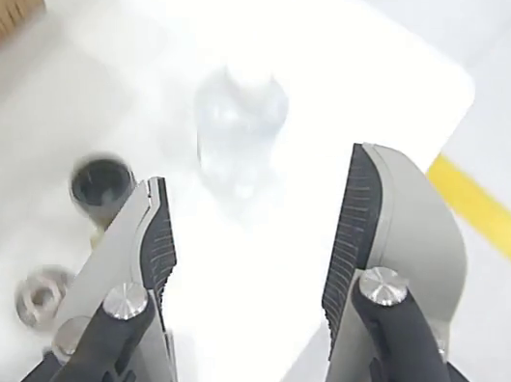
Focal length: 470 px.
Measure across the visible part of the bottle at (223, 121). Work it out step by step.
Physical size ≈ 6.4 cm
Opposite edges: (194, 110), (274, 140)
Size in the image = √((274 - 194)² + (140 - 110)²) = 85 px
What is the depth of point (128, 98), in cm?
48.7
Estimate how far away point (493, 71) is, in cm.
128.1
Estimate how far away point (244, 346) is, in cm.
40.9
